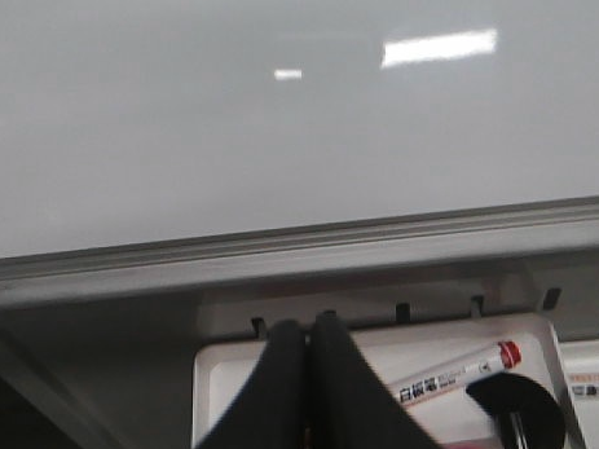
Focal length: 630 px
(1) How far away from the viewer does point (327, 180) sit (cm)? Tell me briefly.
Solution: About 22.6 cm.
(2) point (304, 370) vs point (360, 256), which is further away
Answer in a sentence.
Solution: My answer is point (360, 256).
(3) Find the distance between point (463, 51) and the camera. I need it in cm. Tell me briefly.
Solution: Roughly 21.2 cm.
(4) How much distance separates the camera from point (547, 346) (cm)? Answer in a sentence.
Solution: Point (547, 346) sits about 34.8 cm away.
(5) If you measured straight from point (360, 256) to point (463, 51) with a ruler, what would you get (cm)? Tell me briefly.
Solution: About 8.0 cm.
